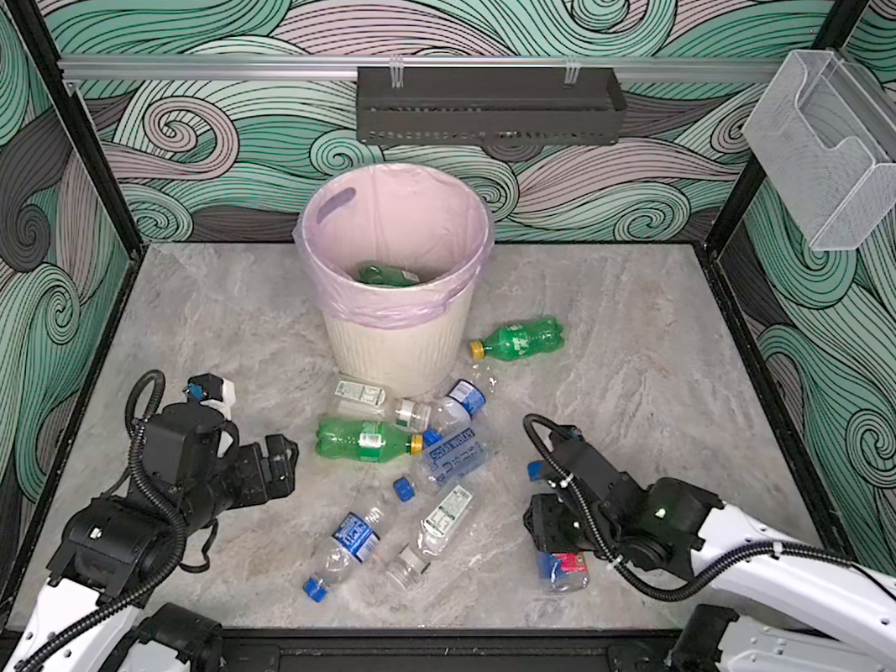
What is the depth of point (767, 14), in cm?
92.5
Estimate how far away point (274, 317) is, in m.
1.12
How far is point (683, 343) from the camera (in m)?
1.08
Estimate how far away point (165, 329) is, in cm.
109.4
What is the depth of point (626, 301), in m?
1.14
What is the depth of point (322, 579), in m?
0.81
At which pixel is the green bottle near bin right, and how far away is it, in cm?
(542, 336), 103.3 cm
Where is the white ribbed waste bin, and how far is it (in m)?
(414, 358), 0.915 m
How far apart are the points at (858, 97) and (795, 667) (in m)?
0.74
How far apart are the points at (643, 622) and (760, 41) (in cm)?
87.2
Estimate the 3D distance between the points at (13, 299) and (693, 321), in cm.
113.4
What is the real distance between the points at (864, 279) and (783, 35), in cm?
39.3
